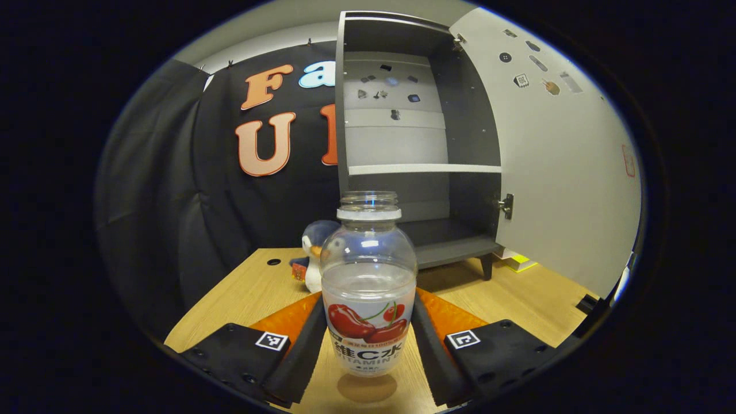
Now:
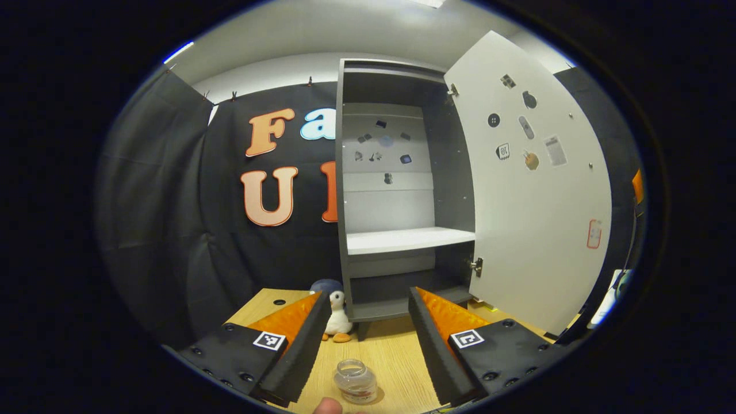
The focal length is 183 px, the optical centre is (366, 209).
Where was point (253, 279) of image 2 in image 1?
[248, 239]
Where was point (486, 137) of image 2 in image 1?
[500, 70]
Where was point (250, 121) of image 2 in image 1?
[247, 79]
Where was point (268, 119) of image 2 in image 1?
[265, 75]
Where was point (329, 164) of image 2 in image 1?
[329, 106]
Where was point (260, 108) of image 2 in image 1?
[257, 69]
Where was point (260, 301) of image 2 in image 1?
[253, 261]
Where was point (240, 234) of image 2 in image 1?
[234, 190]
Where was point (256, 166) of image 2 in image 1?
[252, 117]
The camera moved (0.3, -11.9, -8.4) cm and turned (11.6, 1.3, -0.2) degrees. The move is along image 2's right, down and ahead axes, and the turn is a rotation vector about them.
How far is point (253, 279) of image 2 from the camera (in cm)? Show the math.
Match in image 1: (248, 239)
Lens distortion: too large to triangulate
Estimated depth ≈ 85.8 cm
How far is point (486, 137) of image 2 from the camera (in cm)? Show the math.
Match in image 1: (500, 70)
Lens distortion: too large to triangulate
Estimated depth ≈ 38.2 cm
